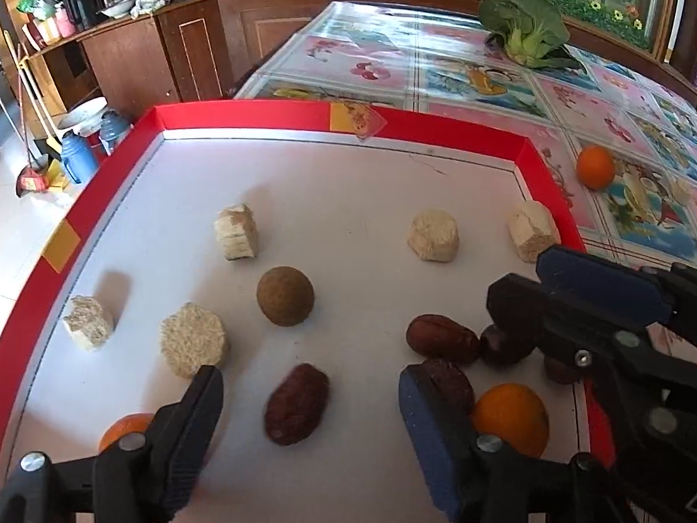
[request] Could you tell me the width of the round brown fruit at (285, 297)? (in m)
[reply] About 0.022 meters.
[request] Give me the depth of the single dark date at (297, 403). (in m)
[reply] The depth is 0.113 meters.
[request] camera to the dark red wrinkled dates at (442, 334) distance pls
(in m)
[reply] I'd estimate 0.125 meters.
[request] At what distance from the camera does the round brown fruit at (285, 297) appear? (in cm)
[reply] Roughly 13.1 centimeters.
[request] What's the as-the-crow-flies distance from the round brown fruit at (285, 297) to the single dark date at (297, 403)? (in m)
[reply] About 0.039 meters apart.
